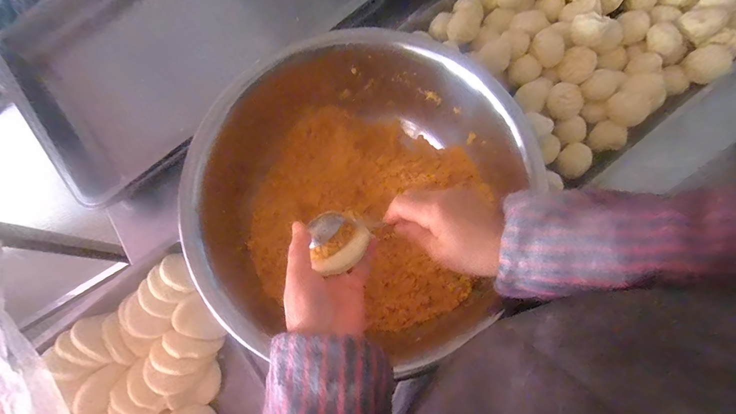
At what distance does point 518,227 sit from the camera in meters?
0.280

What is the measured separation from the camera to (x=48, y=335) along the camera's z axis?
1.552ft

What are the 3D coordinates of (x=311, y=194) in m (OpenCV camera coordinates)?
(-0.085, -0.018, 0.508)

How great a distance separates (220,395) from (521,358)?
42.9cm

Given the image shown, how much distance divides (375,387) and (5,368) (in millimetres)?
466

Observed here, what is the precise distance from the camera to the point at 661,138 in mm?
545

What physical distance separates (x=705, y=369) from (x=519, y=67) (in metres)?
0.468

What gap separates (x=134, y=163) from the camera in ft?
1.885

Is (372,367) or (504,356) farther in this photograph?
(372,367)

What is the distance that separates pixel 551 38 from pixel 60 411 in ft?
2.680

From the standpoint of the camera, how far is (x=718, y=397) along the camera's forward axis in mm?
151

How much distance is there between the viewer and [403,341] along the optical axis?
423 millimetres

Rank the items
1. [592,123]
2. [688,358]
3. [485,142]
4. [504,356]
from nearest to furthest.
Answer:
[688,358]
[504,356]
[485,142]
[592,123]

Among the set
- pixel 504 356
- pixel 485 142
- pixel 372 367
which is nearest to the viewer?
pixel 504 356

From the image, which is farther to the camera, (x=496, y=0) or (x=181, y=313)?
(x=496, y=0)

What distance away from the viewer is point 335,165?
0.518 meters

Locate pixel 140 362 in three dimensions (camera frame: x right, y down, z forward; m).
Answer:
(-0.305, 0.208, 0.453)

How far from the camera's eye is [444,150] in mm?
527

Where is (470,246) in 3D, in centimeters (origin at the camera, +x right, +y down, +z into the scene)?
(9.2, 3.6, 30.6)

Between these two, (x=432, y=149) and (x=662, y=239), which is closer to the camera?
(x=662, y=239)

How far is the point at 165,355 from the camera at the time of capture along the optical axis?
43.7 cm

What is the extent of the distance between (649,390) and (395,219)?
224mm

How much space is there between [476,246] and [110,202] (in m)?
0.546
